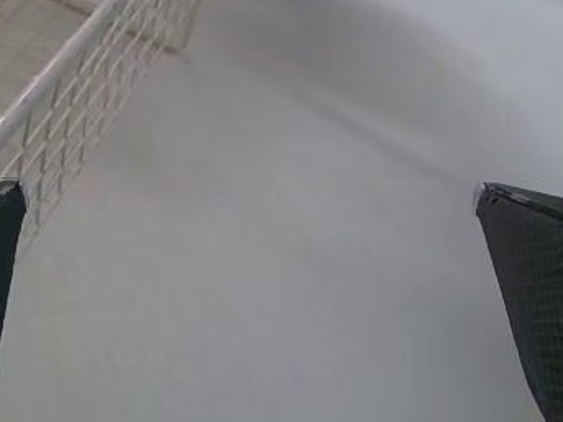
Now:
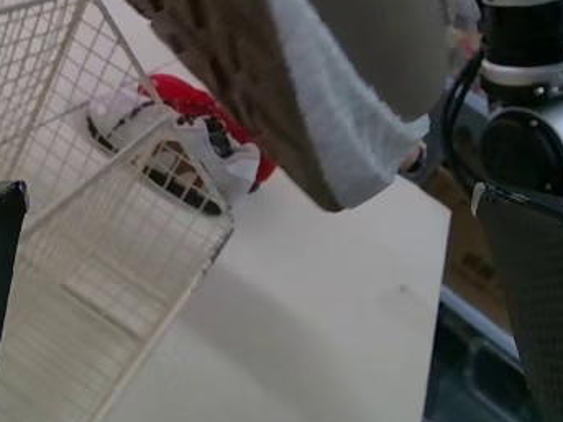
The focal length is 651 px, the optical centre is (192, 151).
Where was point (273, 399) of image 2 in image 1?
[372, 103]
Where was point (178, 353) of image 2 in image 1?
[230, 61]
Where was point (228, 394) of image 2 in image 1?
[308, 104]
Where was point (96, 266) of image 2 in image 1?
out of view
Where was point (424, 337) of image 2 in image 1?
out of view
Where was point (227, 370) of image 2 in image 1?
[303, 74]
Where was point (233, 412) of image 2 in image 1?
[318, 125]
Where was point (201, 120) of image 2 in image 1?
out of view
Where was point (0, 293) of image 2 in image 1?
on the gripper
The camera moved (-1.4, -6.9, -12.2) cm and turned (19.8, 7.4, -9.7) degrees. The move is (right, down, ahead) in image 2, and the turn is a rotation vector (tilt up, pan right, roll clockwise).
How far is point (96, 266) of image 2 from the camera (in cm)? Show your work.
Match in image 1: out of view, so can't triangulate
Depth by eye ~ 44.8 cm
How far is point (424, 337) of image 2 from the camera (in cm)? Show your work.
Match in image 1: out of view, so can't triangulate
Depth by eye ~ 57.7 cm
